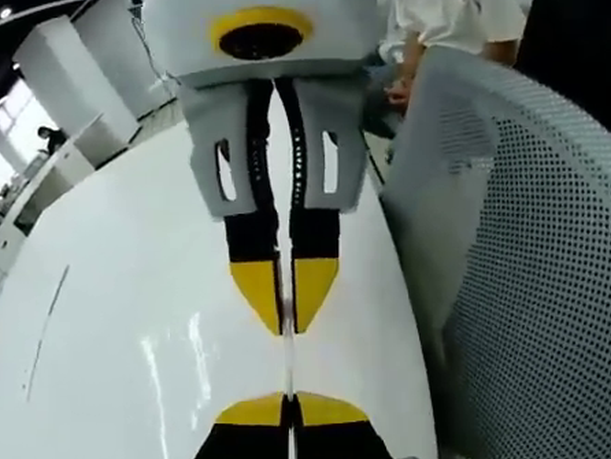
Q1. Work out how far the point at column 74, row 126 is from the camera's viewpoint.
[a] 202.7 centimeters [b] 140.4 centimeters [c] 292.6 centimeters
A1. c

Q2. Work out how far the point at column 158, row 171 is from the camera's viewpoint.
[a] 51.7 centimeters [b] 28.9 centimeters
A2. a

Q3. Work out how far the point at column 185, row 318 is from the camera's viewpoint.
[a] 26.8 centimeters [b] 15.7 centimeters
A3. a

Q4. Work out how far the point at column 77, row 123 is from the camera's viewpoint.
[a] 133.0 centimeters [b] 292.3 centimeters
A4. b

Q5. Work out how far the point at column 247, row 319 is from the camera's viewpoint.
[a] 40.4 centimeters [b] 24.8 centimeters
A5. b

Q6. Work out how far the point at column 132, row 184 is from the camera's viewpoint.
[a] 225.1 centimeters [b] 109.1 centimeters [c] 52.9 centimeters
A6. c

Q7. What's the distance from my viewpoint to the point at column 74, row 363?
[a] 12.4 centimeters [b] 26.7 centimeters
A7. b

